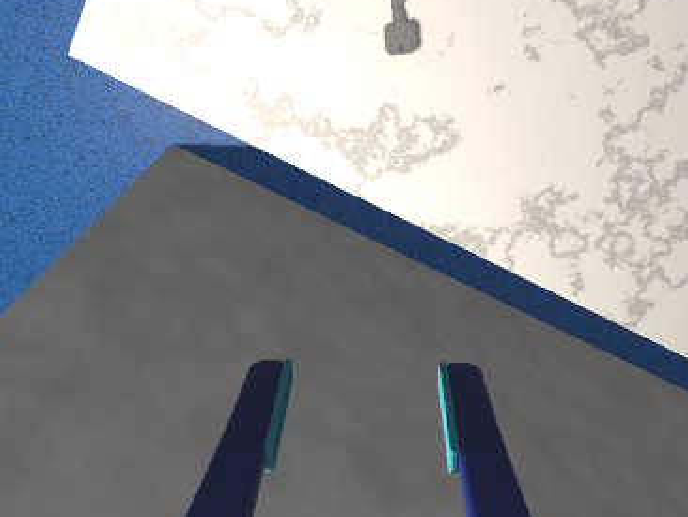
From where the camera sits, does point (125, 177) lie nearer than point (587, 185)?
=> no
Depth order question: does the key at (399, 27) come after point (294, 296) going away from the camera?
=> no
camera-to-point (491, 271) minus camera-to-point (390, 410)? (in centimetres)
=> 38.2 centimetres
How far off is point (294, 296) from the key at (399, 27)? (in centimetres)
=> 51.9 centimetres
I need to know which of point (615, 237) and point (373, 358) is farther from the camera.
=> point (373, 358)
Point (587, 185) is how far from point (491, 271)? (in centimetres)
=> 71.2 centimetres
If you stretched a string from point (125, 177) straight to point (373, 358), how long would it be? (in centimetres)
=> 54.1 centimetres
